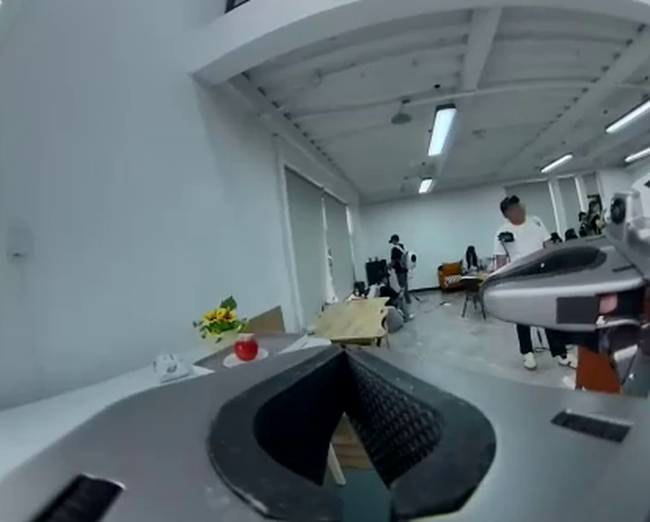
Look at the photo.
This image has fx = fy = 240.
What distance separates the apple at (x=244, y=348) from the camera?
Answer:
about 0.75 m
In the actual world, the spot at pixel (x=533, y=91) is how far from the apple at (x=244, y=348)?
Answer:
about 3.53 m
From where this photo was taken, how far away is the spot at pixel (x=533, y=91)?
Answer:
about 1.71 m
